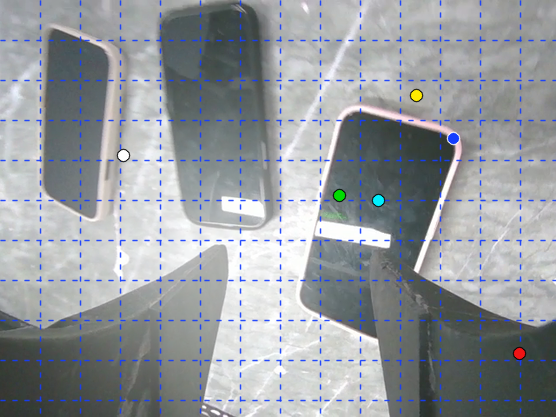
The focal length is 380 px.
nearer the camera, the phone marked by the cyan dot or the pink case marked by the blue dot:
pink case
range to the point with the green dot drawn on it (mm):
242
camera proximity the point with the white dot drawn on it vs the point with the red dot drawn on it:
point with the red dot drawn on it
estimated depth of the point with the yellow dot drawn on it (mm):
215
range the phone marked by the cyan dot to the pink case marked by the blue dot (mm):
58
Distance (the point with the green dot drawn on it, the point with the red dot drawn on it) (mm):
201
